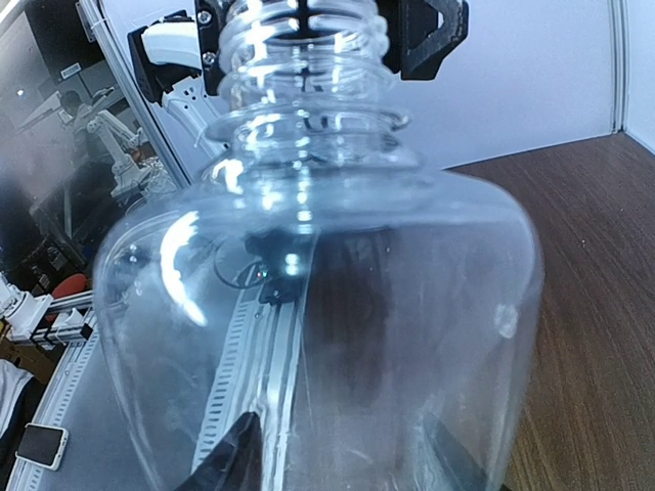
How far into the scene is the surface at x=507, y=83, counting from the camera? Roughly is fine.
Answer: 57 cm.
Order the surface at x=537, y=368 and the surface at x=443, y=109 by distance to the camera: which is closest?
Answer: The surface at x=537, y=368.
Quick one: the surface at x=85, y=181 or the surface at x=584, y=457, which is farther out from the camera?
Answer: The surface at x=85, y=181.
depth of the surface at x=607, y=80
Roughly is fine.
Answer: 54 cm.
Measure how far the surface at x=443, y=109 and the surface at x=584, y=457 are from each other. Roughly is fine.
Answer: 61 cm.
Roughly how far is the surface at x=607, y=80 from the surface at x=85, y=181 in the actual scene? Roughly is fine.
Answer: 387 cm.
Guess how far the surface at x=155, y=192 is from the lens. Roughly is fine.
Answer: 97 cm.
How far are the surface at x=507, y=83 and the surface at x=155, y=192 from each other? Roughly is fine.
Answer: 99 cm.
